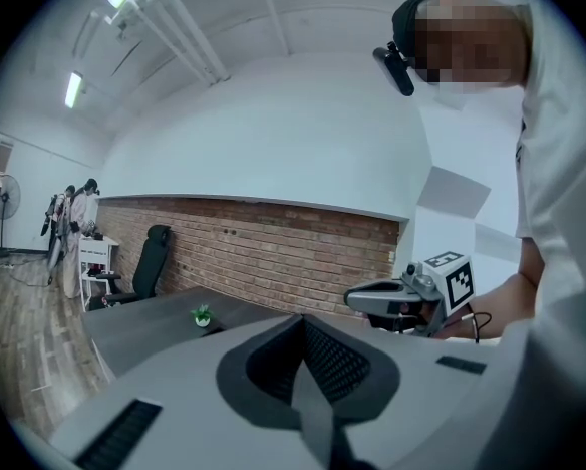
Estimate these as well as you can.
Find the distance between the brick wall near (270, 252) and the camera. (in cm)

96.1

Checking: how far is the small green plant near (201, 314) from the brick wall near (270, 252) in cm?

53.2

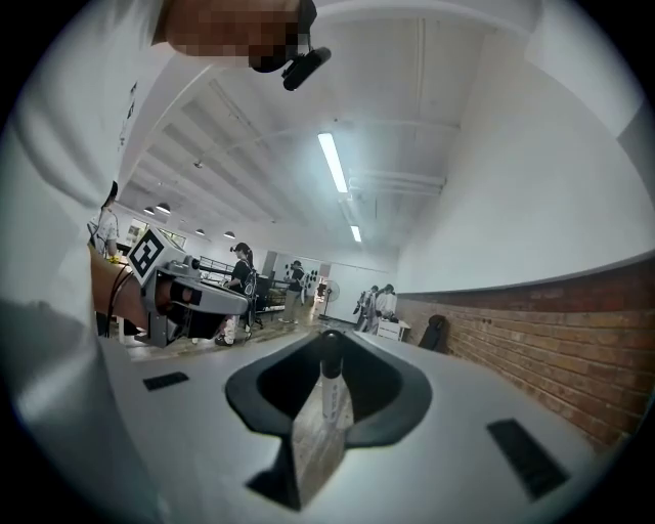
Find the distance between the spot at pixel (466, 258) and the camera. (in cm)

106.0

Checking: how far is the spot at pixel (466, 258) from the spot at pixel (399, 298) in cm?

380.0

